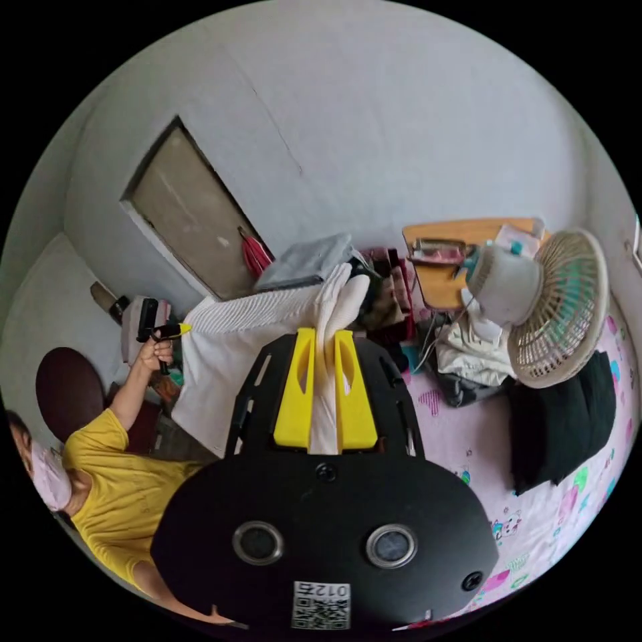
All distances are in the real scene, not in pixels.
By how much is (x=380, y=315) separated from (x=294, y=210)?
0.710 metres

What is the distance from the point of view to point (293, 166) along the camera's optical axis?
683 millimetres

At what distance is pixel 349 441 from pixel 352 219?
1063mm

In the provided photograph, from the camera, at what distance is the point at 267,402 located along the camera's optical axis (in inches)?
2.74

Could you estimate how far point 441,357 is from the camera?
54.5 centimetres

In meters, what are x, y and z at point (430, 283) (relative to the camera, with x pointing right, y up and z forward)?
(0.311, 0.122, 0.477)

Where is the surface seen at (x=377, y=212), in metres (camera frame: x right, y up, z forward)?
(0.289, 0.592, 0.846)

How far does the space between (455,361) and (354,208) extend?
0.838 metres

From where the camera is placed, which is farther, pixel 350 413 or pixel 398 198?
pixel 398 198

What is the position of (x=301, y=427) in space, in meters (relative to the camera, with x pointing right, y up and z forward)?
(-0.008, -0.037, 0.062)

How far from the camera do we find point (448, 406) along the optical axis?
1.557 feet

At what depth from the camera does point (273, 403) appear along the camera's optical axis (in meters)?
0.069

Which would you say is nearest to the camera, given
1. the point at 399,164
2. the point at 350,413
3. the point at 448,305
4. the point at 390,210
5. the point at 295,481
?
the point at 295,481

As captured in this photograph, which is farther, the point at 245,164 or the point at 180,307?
the point at 180,307

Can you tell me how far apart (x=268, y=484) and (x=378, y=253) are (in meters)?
1.100

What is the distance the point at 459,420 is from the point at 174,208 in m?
1.740

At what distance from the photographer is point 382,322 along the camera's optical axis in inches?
29.69

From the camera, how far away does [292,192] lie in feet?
2.641

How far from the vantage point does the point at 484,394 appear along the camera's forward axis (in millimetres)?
401

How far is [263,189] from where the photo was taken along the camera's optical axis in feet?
2.609

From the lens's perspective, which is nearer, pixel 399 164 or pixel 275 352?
pixel 275 352

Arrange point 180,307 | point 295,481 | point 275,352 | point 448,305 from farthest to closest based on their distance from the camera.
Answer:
point 180,307, point 448,305, point 275,352, point 295,481

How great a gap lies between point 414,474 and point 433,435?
0.576m
